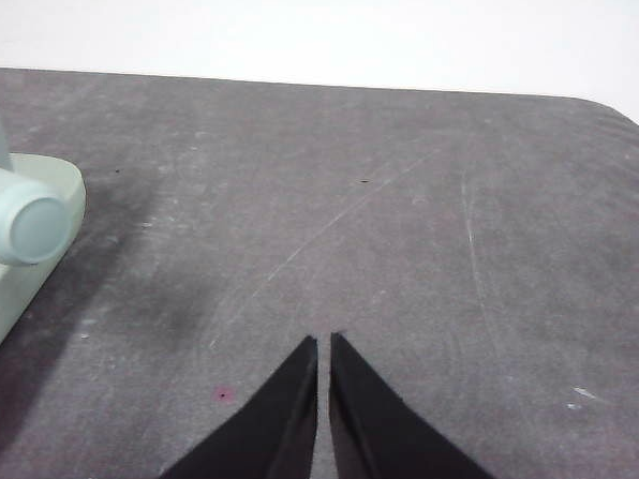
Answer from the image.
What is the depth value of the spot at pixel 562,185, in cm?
I'd estimate 47.4 centimetres.

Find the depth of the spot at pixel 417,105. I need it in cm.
64.7 centimetres, roughly.

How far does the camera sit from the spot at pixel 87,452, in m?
Its depth is about 0.219 metres.

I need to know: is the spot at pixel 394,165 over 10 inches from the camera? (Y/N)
Y

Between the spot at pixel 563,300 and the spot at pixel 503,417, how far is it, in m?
Looks like 0.118 metres.

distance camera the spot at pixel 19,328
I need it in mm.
Maybe 277 millimetres.

